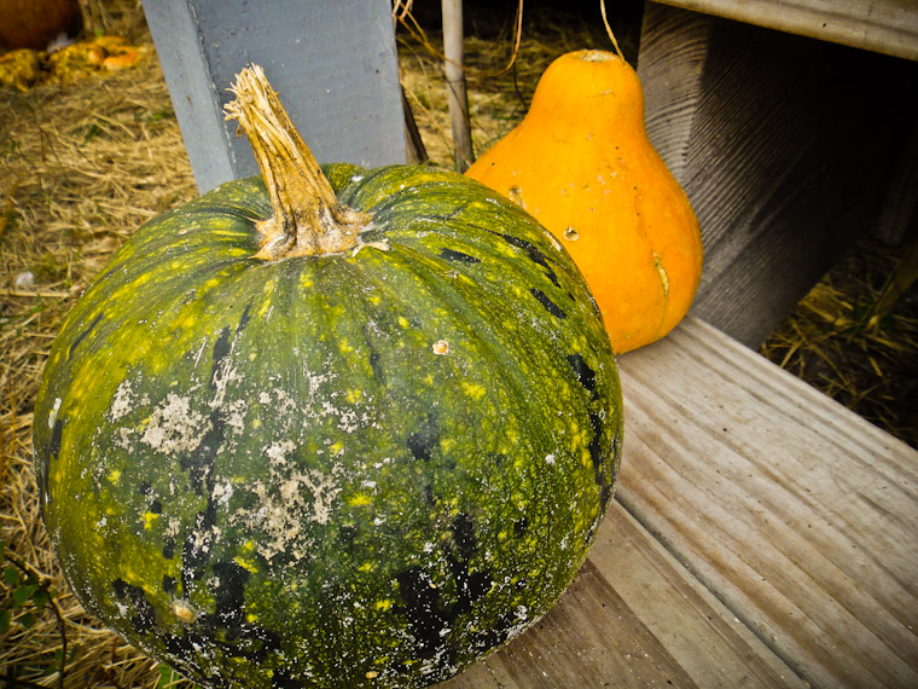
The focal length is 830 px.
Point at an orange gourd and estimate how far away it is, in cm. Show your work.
Position in the image: (604, 194)
Endpoints: (546, 70), (667, 331)
Size in pixels = sqrt((667 - 546)^2 + (331 - 70)^2) = 288 px
Physical size: about 16.0 cm
Depth = focal length * physical size / size in pixels = 830 * 16.0 / 288 = 46.1 cm
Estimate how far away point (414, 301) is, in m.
0.309
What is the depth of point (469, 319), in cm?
31.1
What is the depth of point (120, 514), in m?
0.291
